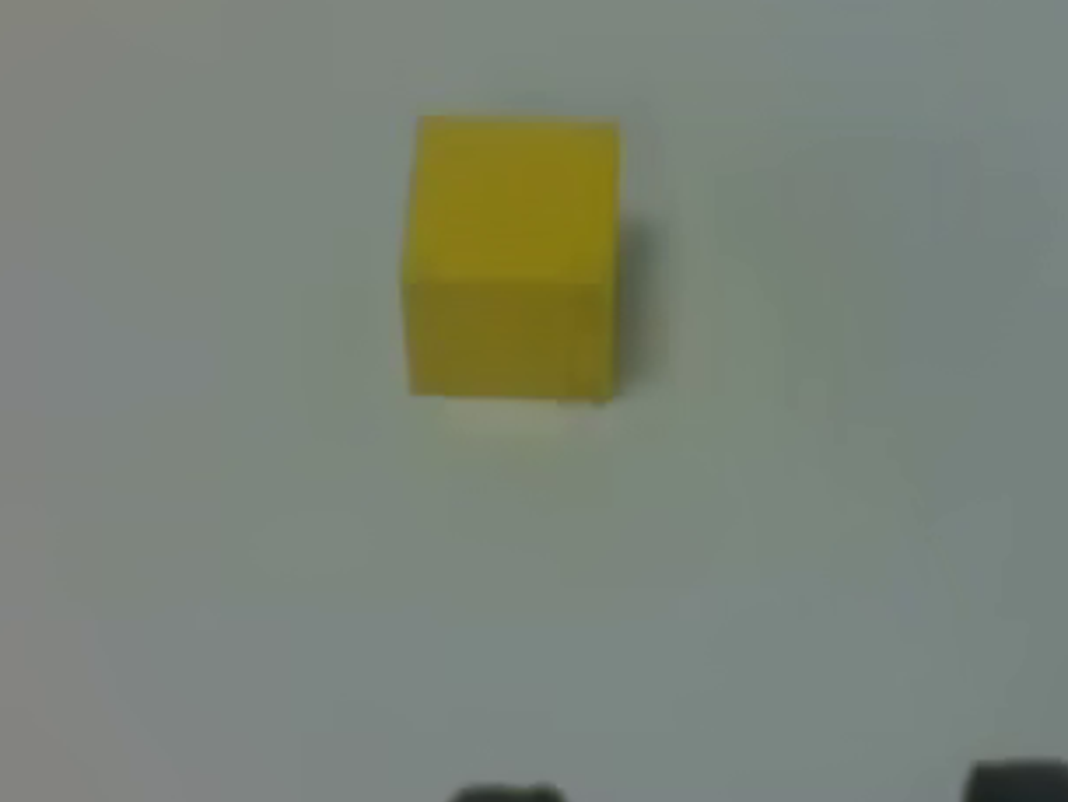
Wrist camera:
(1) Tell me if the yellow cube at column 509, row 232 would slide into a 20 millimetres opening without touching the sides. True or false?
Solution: false
